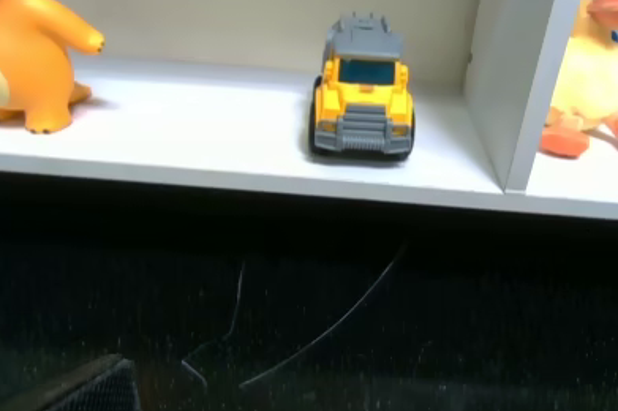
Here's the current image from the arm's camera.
Question: Does hugging the left side of the frame give more or less clearance from the yellow plush duck at <591, 82> than hugging the right side?
Answer: more

Question: If you swept your gaze across the photo from one side edge to the other, which edge, right or left, should you start from to reach the yellow plush duck at <591, 82> as late as possible?
Answer: left

